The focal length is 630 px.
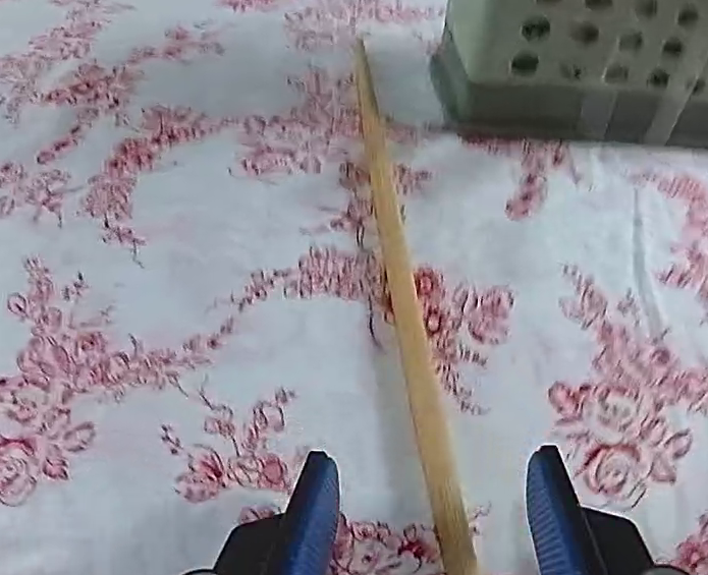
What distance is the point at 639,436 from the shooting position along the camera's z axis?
14.2 cm

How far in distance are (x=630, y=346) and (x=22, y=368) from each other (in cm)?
16.1

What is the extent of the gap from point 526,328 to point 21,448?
0.432 ft

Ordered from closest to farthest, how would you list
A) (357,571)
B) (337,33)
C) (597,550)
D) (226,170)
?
(597,550)
(357,571)
(226,170)
(337,33)

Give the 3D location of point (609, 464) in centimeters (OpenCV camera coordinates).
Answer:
(6.1, 4.3, 13.7)

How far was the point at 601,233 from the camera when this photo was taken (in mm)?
186

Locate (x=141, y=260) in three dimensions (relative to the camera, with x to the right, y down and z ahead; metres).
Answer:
(-0.059, -0.008, 0.168)

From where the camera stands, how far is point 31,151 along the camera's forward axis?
196 mm

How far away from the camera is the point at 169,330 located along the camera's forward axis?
15.5 centimetres

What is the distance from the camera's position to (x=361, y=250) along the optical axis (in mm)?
175

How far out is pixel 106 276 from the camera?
0.164m

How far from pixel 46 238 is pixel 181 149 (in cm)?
5.3

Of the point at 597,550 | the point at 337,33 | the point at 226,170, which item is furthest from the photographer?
the point at 337,33

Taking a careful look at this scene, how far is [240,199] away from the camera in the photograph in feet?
0.607

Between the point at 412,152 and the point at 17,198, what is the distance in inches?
5.16

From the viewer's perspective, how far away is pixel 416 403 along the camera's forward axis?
0.472ft

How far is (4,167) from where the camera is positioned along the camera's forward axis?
19.1 centimetres

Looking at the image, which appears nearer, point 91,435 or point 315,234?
point 91,435

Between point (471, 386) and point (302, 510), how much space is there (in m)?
0.063

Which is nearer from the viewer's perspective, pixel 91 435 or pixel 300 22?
pixel 91 435

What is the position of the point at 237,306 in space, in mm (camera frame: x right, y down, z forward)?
(-30, 5, 161)

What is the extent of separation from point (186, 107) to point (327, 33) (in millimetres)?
73

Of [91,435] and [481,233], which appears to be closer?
[91,435]
